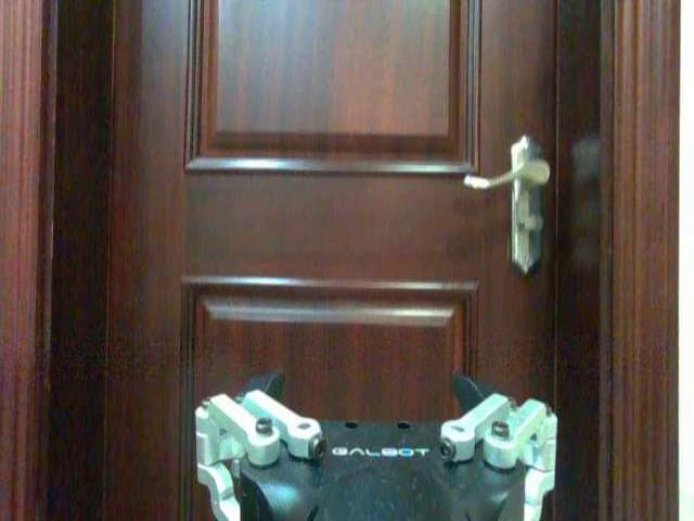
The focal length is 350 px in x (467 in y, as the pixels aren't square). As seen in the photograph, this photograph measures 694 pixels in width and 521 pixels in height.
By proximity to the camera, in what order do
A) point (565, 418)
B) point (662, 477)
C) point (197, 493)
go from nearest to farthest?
1. point (662, 477)
2. point (565, 418)
3. point (197, 493)

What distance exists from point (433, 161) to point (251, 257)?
0.955 ft

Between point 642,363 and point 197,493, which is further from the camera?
point 197,493

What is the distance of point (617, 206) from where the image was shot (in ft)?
1.343

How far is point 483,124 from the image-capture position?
0.520 meters

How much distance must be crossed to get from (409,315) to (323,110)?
0.859ft

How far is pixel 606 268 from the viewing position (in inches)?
16.47

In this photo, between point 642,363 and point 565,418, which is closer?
point 642,363

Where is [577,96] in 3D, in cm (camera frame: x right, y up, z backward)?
(29.9, 16.7, -47.2)

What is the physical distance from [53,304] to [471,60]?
24.22 inches

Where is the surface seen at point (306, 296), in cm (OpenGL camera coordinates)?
(-7.1, -3.8, -52.3)

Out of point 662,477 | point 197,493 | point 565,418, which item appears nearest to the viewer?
point 662,477

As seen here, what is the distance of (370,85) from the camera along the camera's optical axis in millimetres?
527

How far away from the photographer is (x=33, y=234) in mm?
424

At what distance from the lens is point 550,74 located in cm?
51.7

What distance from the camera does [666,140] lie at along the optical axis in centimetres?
39.9

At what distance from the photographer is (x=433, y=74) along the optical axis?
52.4 centimetres

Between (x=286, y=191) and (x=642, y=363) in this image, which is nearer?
(x=642, y=363)

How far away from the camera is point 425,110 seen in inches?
20.61

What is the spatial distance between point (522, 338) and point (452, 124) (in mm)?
255

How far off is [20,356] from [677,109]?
798 millimetres

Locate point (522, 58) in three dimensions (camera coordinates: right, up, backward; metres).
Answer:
(0.248, 0.226, -0.519)

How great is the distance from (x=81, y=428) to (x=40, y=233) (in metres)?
0.205
